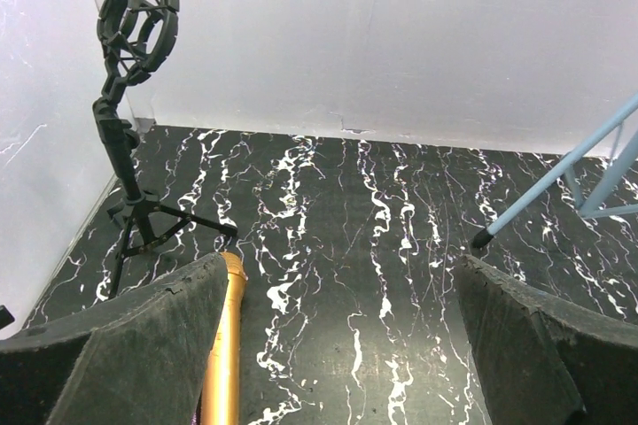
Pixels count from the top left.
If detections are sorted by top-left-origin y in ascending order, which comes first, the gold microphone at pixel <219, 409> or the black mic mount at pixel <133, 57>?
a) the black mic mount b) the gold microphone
a) the black mic mount
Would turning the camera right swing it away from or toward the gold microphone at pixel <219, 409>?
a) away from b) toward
a) away from
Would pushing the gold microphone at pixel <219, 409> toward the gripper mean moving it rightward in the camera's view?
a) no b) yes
b) yes
